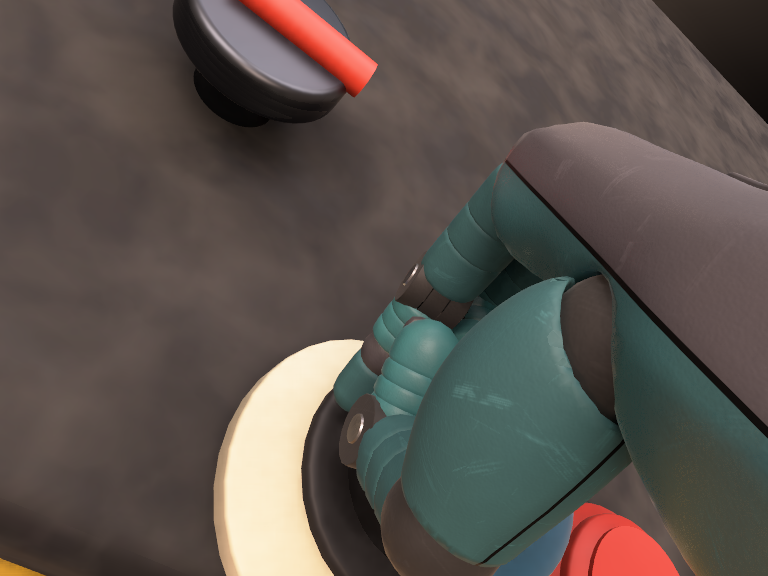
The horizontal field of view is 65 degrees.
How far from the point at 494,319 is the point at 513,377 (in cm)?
1.0

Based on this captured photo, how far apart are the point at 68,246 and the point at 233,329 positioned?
5.6cm

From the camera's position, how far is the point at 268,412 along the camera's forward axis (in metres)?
0.185

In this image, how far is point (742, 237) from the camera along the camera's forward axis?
0.216ft

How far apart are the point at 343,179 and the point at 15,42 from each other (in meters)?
0.130

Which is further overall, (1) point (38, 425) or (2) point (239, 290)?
(2) point (239, 290)

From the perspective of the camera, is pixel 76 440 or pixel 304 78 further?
pixel 304 78

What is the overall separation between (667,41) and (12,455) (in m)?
0.772

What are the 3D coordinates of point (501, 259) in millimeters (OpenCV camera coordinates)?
(27, -7, 140)

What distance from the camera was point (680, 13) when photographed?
2052 mm

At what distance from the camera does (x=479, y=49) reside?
1.338 feet

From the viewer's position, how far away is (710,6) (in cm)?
192.1

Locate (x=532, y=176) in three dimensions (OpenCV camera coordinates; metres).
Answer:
(0.027, -0.020, 0.111)

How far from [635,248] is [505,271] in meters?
0.079

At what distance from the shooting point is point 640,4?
70.8 centimetres

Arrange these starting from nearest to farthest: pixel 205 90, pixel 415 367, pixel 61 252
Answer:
pixel 415 367 → pixel 61 252 → pixel 205 90

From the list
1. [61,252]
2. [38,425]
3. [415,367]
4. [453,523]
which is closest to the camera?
[453,523]

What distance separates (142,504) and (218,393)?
39 millimetres

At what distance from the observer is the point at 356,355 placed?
16.8 centimetres

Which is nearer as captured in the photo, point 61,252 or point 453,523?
point 453,523

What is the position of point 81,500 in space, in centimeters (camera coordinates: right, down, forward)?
(-7.9, 5.5, 15.8)

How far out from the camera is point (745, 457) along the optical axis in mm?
55

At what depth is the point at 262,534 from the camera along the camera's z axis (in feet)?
0.549
